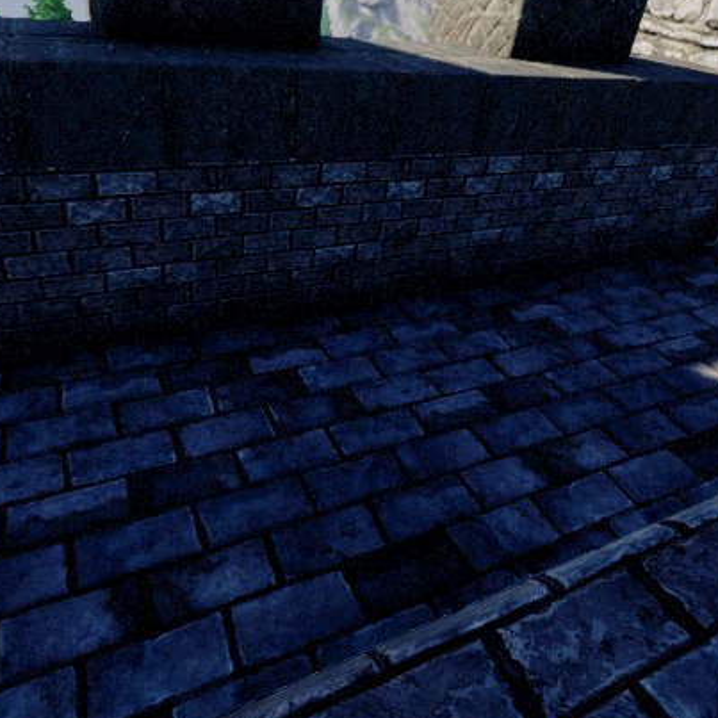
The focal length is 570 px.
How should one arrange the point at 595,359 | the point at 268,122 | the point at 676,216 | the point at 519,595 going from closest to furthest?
the point at 519,595 → the point at 268,122 → the point at 595,359 → the point at 676,216

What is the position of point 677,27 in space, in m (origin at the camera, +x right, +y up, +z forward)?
(3.33, 3.48, 5.64)

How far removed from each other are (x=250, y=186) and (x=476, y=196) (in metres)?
1.76

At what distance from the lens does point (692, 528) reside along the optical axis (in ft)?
5.45

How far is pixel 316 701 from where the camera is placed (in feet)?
3.93

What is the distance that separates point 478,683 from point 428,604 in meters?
1.30

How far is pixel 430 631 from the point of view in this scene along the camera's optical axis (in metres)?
1.35

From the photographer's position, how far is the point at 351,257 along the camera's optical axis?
400cm

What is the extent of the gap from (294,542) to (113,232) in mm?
1942

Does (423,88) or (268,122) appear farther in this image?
(423,88)

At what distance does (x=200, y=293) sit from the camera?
362 cm

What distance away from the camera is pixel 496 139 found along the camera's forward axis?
12.9 ft

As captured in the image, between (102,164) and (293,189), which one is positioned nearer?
(102,164)

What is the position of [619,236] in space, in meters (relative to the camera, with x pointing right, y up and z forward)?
(2.40, 1.17, 5.23)

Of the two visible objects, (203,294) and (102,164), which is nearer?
(102,164)

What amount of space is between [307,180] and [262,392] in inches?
52.7

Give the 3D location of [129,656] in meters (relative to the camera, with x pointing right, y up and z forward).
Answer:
(-0.84, -1.06, 2.21)

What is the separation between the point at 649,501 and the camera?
3.17 m

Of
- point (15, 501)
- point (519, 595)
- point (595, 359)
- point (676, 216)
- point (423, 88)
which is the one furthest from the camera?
point (676, 216)

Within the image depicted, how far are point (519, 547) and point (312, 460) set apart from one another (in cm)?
108

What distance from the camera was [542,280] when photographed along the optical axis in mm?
5019

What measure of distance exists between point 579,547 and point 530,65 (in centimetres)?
337

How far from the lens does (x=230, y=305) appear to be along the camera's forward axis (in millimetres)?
3788
